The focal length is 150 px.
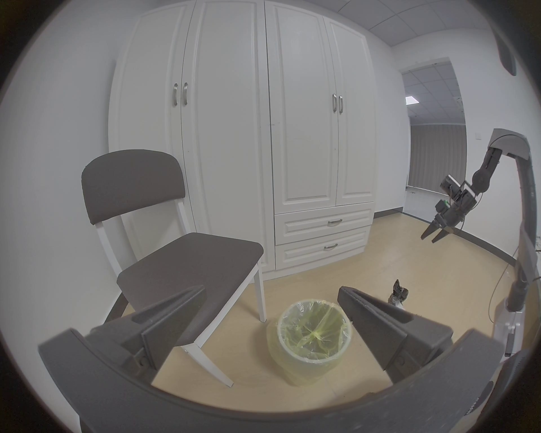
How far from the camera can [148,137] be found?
475 millimetres

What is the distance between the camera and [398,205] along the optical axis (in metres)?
1.907

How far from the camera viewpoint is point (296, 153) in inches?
27.08

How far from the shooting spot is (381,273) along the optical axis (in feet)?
2.738

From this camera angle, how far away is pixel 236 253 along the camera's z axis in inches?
17.37

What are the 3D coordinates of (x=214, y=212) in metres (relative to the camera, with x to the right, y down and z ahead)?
(-0.266, -0.025, 0.670)

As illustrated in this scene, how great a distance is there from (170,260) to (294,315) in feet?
1.447

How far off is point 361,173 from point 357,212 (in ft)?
0.888

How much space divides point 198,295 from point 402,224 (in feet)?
7.739

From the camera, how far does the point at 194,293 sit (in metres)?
0.079

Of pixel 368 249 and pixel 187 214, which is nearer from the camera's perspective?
pixel 187 214

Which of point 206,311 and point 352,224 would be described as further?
point 352,224

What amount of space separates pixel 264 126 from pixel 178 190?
1.546 feet

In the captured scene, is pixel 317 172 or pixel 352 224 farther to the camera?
pixel 352 224

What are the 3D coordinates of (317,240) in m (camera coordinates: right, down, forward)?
(0.300, 0.148, 0.897)

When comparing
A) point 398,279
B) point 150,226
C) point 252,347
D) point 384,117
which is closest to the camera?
point 252,347

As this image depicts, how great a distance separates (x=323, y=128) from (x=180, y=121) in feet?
2.270

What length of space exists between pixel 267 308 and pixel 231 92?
1061mm

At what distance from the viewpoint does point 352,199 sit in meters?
0.879

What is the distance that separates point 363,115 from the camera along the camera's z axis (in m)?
0.706

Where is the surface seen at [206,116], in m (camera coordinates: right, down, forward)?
(-0.276, -0.435, 0.523)

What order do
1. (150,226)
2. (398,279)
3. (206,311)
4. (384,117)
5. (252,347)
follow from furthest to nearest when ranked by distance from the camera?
(384,117)
(398,279)
(150,226)
(252,347)
(206,311)

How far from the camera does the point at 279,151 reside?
2.168 ft
